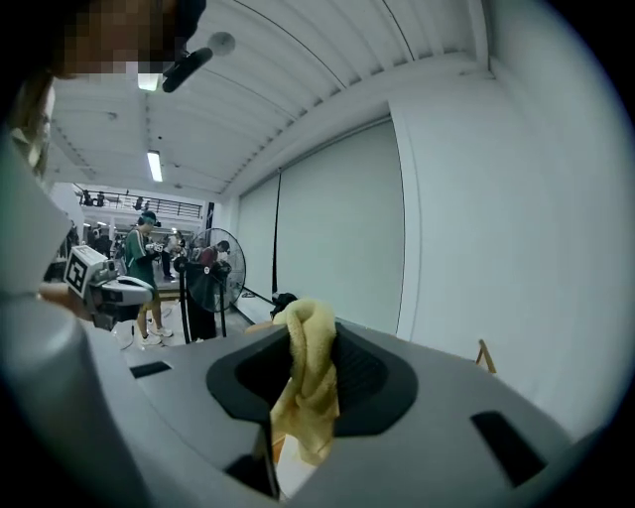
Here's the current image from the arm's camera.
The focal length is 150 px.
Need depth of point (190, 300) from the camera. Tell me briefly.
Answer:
It's roughly 1.45 m from the lens.
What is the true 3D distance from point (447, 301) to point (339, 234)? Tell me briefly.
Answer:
Looks like 1.04 m.
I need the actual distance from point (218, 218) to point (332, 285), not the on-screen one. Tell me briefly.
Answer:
4.42 m
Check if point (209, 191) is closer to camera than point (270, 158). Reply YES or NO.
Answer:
NO
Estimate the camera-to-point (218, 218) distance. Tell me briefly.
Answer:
I'd say 4.15 m.
